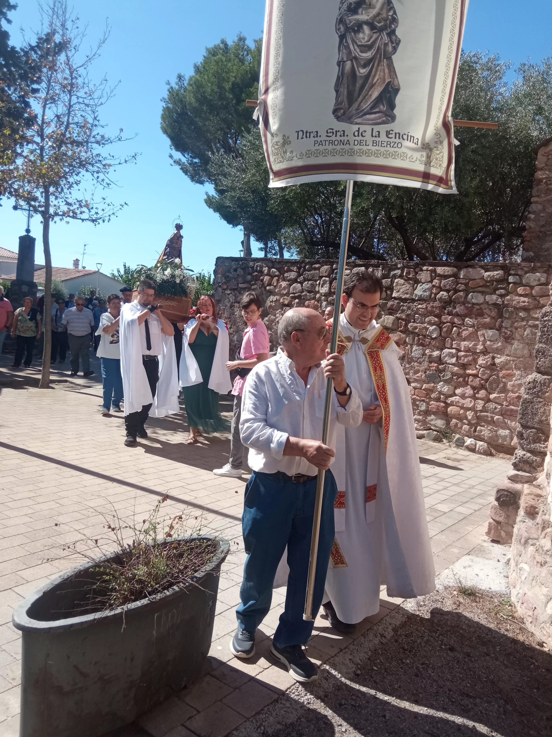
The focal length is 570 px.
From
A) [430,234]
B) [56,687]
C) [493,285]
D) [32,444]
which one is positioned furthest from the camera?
[430,234]

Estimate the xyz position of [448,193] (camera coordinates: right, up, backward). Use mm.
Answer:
(781, 791, -2578)

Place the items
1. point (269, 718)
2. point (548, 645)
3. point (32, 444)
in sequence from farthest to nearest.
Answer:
1. point (32, 444)
2. point (548, 645)
3. point (269, 718)

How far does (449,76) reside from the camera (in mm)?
2688

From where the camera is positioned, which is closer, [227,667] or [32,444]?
[227,667]

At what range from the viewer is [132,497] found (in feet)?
16.7

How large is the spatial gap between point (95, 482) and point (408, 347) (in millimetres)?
5411

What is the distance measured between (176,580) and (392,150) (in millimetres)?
2134

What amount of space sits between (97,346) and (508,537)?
19.6m

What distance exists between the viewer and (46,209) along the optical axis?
35.9 feet

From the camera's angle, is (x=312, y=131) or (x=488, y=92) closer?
(x=312, y=131)

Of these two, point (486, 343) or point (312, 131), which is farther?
point (486, 343)

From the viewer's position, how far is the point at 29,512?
179 inches

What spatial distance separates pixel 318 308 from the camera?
8.44 metres

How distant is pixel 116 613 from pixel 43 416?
710 centimetres

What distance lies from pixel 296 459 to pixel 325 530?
0.41m

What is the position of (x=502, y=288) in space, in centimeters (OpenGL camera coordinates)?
(316, 112, -798)

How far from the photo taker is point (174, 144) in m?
25.8

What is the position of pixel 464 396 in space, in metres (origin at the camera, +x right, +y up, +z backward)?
(2.79, -0.41, -8.43)

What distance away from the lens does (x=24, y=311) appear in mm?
13719

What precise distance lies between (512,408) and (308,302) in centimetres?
378

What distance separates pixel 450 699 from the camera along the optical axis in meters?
2.67

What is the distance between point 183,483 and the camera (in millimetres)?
5676
